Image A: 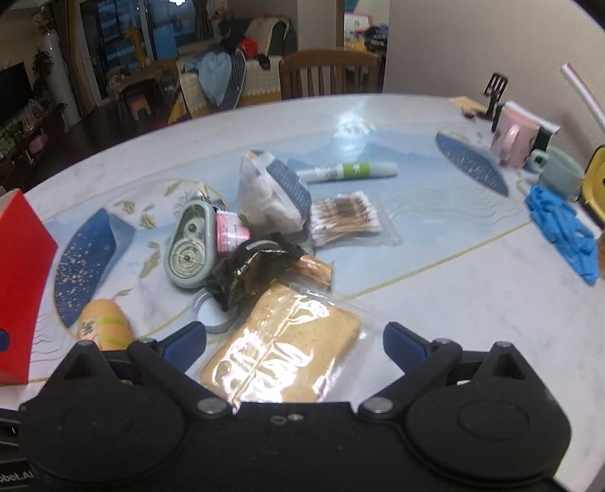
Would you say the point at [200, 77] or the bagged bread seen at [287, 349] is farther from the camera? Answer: The point at [200, 77]
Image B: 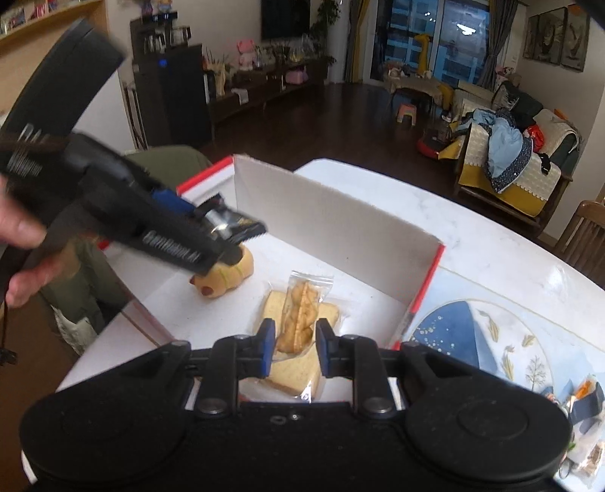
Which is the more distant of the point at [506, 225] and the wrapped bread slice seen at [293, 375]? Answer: The point at [506, 225]
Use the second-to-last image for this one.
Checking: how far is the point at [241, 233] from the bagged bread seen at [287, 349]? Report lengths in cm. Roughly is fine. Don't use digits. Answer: Eleven centimetres
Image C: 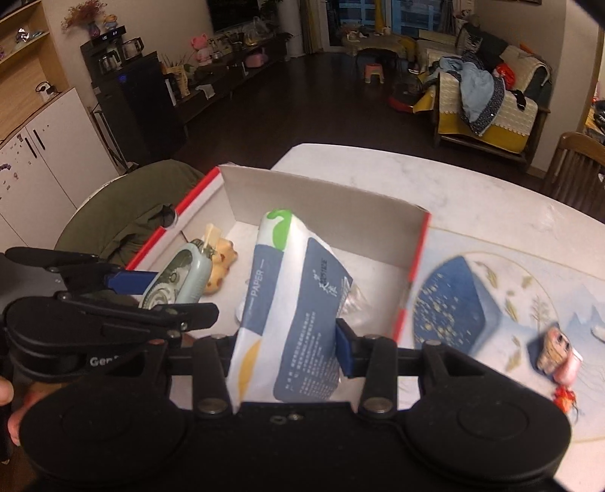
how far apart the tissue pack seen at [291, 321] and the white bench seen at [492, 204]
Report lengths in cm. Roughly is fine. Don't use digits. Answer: Forty-seven centimetres
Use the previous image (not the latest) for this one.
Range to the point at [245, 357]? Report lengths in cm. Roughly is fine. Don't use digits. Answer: Nine centimetres
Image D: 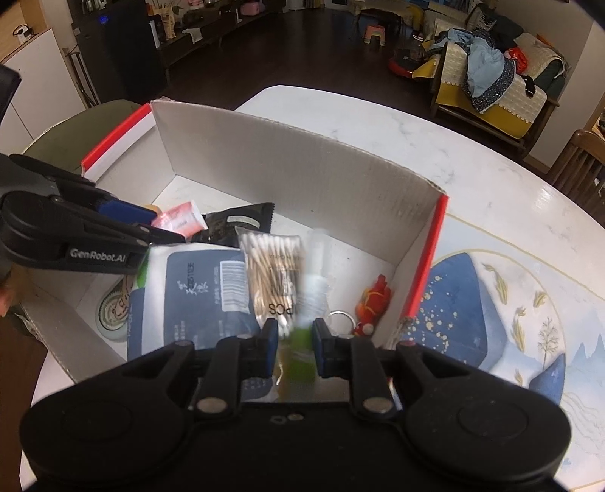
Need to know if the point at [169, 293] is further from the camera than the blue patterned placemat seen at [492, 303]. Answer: No
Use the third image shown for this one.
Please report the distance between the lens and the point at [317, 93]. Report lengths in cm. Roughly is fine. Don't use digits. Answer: Two hundred fifty centimetres
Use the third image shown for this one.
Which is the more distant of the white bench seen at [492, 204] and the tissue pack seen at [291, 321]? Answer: The white bench
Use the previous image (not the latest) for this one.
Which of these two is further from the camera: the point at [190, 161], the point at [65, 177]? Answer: The point at [190, 161]
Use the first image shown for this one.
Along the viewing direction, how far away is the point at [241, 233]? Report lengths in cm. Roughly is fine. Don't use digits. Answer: Twenty-four centimetres
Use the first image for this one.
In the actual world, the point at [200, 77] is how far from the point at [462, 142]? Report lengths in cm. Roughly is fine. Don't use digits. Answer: One hundred sixty centimetres
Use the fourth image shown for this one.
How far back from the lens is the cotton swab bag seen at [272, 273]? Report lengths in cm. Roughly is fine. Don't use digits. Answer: Nineteen centimetres
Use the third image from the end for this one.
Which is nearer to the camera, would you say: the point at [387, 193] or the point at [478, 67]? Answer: The point at [387, 193]
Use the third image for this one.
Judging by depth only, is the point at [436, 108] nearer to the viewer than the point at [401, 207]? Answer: No
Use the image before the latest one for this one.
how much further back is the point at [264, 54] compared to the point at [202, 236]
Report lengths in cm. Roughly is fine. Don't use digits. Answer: Two hundred fifty-three centimetres
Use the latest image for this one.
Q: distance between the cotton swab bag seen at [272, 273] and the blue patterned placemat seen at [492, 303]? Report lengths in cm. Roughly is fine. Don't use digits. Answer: Twenty-three centimetres
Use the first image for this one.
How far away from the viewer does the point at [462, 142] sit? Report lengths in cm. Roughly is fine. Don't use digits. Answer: Forty-three centimetres
